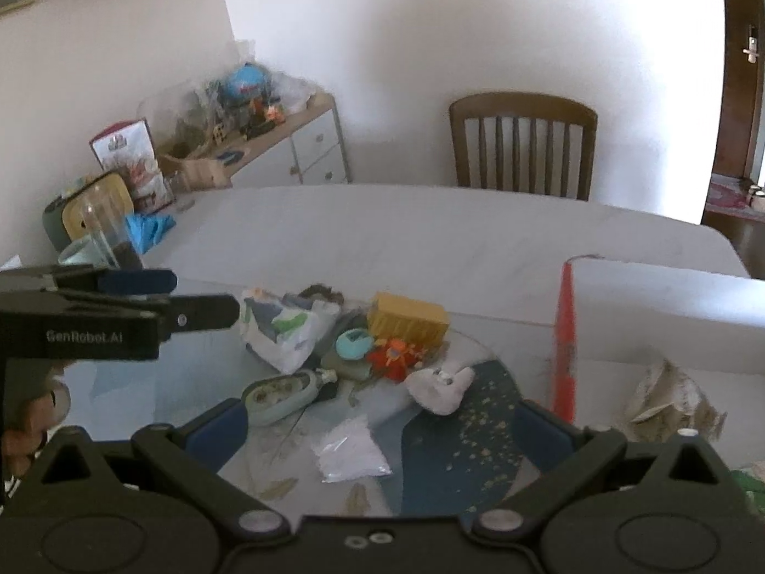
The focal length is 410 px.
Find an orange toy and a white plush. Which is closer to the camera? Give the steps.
Orange toy: pixel (394, 355), depth ~ 37.0 cm
White plush: pixel (439, 387), depth ~ 32.9 cm
Compare the depths: 32.9 < 37.0
Answer: white plush
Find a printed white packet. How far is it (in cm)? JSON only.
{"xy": [282, 328], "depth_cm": 37.1}
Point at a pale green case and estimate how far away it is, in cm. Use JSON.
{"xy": [282, 397], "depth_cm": 35.6}
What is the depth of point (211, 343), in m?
0.455
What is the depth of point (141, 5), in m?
0.779
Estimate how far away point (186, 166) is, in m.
0.856
